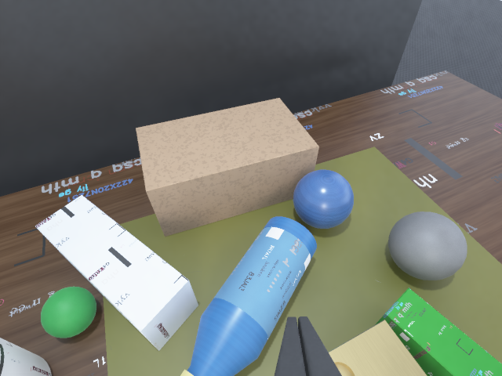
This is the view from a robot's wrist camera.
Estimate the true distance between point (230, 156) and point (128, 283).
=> 15.6 cm
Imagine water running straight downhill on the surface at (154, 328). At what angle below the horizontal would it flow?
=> 90°
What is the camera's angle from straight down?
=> 43°
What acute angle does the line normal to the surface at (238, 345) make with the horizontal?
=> 49°
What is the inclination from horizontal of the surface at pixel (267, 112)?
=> 0°
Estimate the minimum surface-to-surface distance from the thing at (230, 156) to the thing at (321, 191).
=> 0.3 cm
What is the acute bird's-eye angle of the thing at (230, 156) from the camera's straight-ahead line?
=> 71°
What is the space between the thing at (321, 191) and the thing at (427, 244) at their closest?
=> 4.3 cm
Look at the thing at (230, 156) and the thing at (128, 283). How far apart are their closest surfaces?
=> 3.4 cm
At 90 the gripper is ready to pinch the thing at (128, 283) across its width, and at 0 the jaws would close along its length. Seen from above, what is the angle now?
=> 37°
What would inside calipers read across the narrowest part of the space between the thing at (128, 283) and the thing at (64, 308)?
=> 0.6 cm
